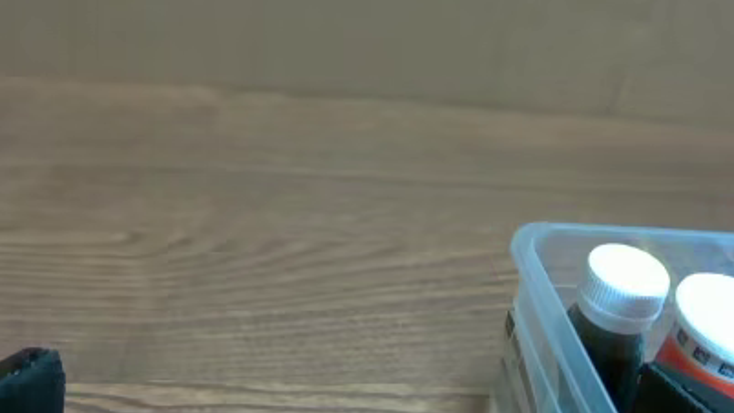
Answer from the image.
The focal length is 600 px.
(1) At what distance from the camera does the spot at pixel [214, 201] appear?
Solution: 424 mm
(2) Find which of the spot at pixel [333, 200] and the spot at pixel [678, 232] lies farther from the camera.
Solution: the spot at pixel [333, 200]
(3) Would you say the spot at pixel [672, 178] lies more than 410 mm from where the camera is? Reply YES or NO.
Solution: YES
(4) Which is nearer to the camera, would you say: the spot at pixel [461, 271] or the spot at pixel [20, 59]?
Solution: the spot at pixel [461, 271]
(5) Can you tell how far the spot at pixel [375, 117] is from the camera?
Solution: 581 mm
